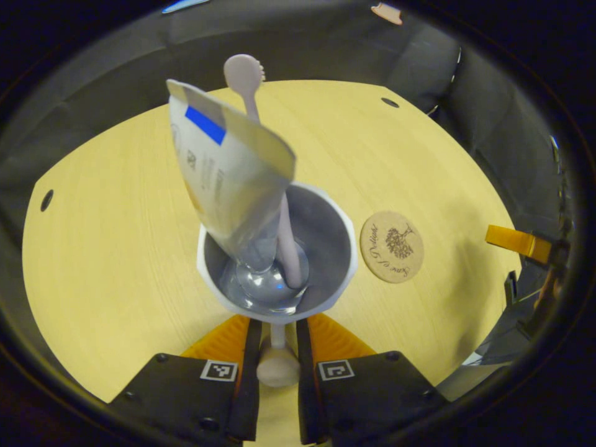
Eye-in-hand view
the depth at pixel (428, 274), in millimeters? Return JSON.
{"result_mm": 205}
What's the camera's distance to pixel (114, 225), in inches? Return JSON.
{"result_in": 7.0}
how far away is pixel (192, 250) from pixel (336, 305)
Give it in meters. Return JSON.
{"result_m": 0.161}
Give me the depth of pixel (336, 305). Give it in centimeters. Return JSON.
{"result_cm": 17.5}
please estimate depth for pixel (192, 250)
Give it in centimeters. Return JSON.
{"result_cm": 18.4}
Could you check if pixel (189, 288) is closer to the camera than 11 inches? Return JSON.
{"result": true}
